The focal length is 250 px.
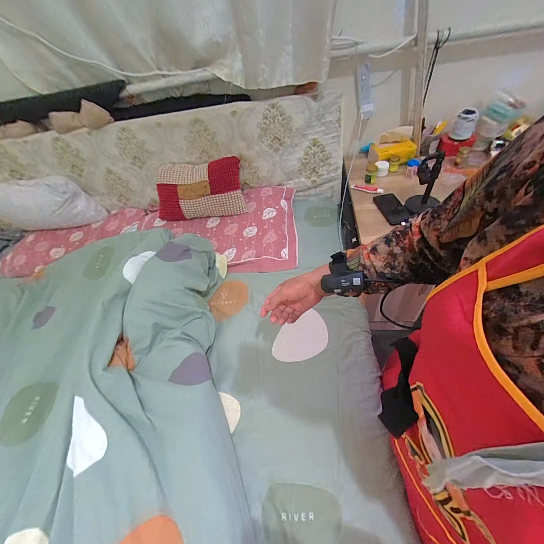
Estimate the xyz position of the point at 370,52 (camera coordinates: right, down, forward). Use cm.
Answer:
(35.6, -79.6, 91.4)

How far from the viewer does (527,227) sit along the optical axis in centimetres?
19.3

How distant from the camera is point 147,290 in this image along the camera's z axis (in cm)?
82.5

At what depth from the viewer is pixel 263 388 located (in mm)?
716

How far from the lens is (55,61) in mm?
1028

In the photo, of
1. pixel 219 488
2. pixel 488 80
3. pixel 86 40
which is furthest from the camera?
pixel 488 80

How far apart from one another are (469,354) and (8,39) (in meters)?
1.715

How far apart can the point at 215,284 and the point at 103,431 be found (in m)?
0.568

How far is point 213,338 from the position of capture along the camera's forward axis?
0.845 meters

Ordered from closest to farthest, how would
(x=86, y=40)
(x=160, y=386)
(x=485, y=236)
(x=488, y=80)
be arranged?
(x=485, y=236) → (x=160, y=386) → (x=86, y=40) → (x=488, y=80)

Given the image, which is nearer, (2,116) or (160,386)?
(160,386)

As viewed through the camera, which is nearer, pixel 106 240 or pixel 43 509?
pixel 43 509

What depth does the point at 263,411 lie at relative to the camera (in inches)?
26.62

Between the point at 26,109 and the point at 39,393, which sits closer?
the point at 39,393

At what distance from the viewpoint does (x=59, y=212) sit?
120.0 cm

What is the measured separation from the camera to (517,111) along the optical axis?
925 millimetres

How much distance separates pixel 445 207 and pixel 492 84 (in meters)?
1.244

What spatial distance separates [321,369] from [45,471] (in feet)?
2.379

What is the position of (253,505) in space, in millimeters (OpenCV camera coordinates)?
(-40, 501, 541)

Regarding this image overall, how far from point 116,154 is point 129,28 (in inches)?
18.35

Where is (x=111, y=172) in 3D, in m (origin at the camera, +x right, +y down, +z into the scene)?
(-0.769, -0.476, 1.210)

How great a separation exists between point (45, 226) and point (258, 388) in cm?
136.7

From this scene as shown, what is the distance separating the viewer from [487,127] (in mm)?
975
